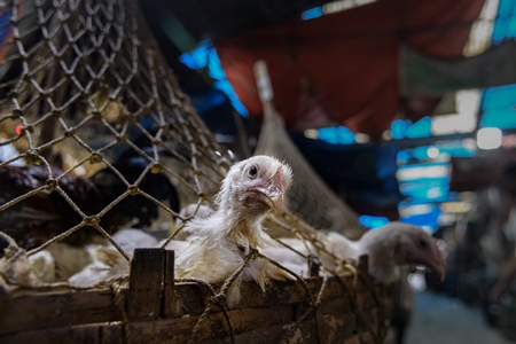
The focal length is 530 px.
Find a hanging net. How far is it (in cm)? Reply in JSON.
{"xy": [306, 182], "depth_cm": 114.6}
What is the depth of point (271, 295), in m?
0.461
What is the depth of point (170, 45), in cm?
128.7
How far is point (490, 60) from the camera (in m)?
1.276
